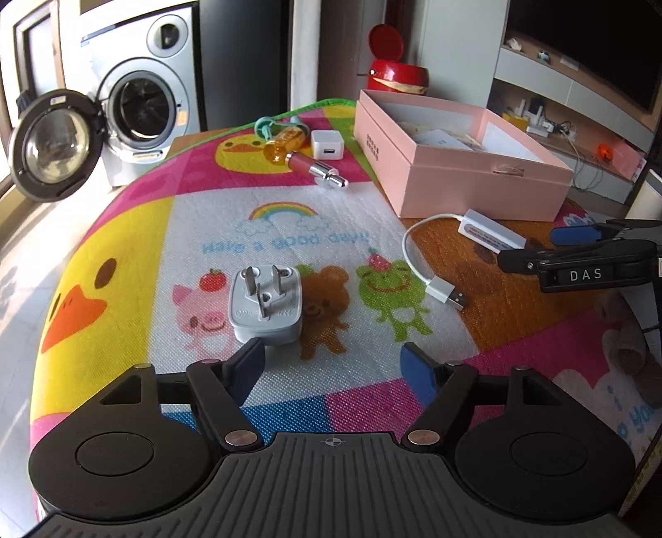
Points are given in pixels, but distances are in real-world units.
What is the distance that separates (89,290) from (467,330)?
0.273 metres

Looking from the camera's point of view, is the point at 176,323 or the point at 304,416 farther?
the point at 176,323

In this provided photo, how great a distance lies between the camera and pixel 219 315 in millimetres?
177

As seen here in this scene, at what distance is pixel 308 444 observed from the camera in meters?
0.059

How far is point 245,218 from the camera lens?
241 mm

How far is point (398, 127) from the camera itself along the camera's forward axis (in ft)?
0.813

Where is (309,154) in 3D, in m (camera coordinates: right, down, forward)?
(-0.025, -0.137, 0.338)

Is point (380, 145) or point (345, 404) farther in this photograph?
point (380, 145)

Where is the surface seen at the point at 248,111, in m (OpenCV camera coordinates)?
(-0.338, -0.656, 1.100)

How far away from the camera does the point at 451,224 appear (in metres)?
0.262

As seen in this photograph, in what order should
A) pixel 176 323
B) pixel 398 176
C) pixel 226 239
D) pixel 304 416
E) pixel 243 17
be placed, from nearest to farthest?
1. pixel 304 416
2. pixel 176 323
3. pixel 226 239
4. pixel 398 176
5. pixel 243 17

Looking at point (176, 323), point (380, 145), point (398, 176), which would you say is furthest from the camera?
point (380, 145)

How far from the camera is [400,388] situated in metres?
0.153

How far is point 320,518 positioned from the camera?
40mm

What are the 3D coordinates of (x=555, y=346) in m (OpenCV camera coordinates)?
(0.159, 0.052, 0.173)

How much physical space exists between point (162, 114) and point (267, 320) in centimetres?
145.3

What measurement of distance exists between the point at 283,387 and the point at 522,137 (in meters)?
0.394

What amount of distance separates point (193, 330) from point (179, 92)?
1251mm

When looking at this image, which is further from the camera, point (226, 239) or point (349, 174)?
point (349, 174)

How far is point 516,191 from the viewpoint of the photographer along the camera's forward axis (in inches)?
9.85

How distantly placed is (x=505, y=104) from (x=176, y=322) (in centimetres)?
233.4

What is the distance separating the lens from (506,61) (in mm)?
1220

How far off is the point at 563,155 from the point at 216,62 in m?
2.156
